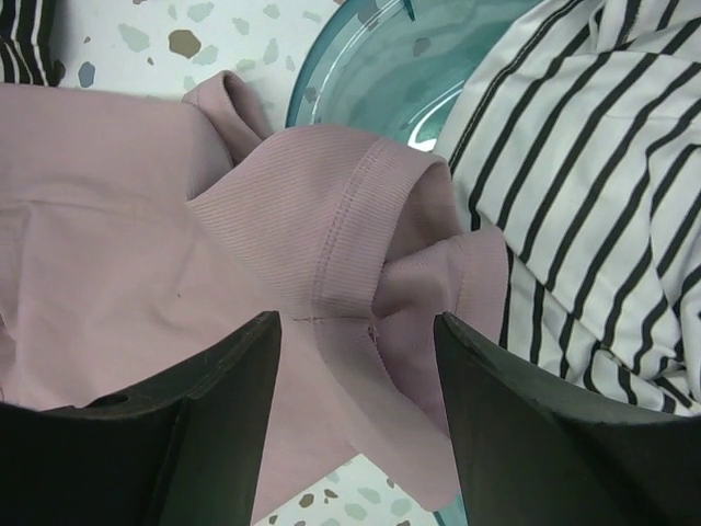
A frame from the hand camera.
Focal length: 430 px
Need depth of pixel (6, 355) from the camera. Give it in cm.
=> 32.4 cm
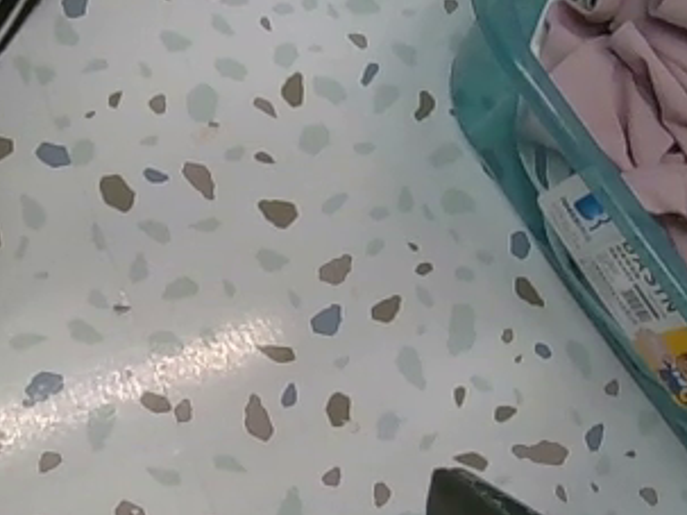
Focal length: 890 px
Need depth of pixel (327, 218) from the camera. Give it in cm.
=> 43.6 cm
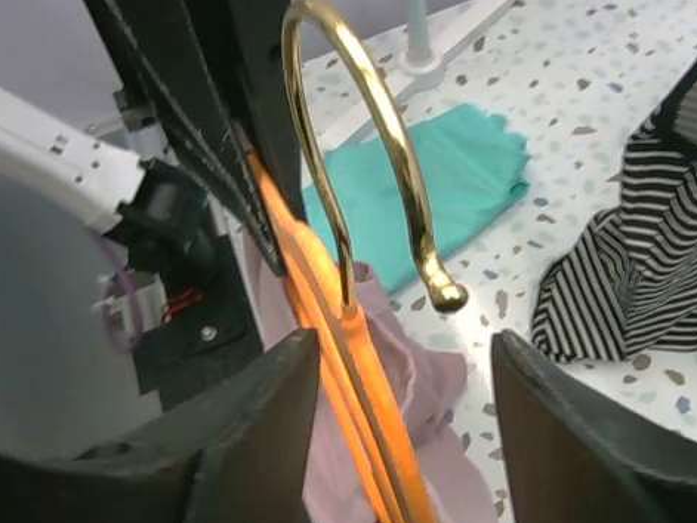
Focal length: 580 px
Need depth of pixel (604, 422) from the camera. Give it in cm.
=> 8.0 cm
